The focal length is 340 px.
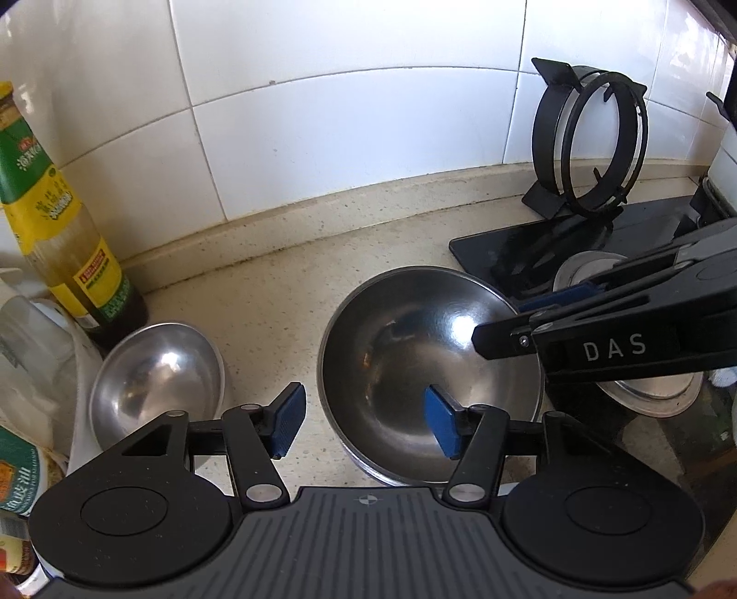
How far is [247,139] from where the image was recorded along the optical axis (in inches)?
10.41

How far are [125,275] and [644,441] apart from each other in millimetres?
481

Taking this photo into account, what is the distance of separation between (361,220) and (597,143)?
0.386 meters

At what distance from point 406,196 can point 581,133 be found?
0.285 meters

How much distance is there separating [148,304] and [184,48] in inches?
10.02

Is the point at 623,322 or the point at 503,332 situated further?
the point at 503,332

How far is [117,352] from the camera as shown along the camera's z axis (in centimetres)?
20.8

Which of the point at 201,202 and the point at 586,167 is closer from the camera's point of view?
the point at 201,202

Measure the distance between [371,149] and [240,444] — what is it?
1.016ft

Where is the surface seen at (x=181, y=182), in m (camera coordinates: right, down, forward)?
(-0.172, -0.116, 0.267)

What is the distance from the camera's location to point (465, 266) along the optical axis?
1.056ft

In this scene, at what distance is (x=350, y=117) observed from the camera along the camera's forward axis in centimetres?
28.3

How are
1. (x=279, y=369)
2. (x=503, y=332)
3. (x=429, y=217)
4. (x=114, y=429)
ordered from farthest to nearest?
(x=429, y=217), (x=279, y=369), (x=114, y=429), (x=503, y=332)

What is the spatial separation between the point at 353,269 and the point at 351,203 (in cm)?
7.1

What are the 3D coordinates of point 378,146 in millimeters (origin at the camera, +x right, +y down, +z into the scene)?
(9, -162, 317)

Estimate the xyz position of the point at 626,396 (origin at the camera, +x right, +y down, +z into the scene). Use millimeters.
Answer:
(215, 73, 221)

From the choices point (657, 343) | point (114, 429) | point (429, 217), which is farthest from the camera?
point (429, 217)

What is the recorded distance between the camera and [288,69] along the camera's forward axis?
0.753ft

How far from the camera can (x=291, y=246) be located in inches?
13.93

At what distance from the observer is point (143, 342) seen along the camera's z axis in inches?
8.55

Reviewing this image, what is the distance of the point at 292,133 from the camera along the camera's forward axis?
277mm

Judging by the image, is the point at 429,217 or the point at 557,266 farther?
the point at 429,217

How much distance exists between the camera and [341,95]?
0.263m
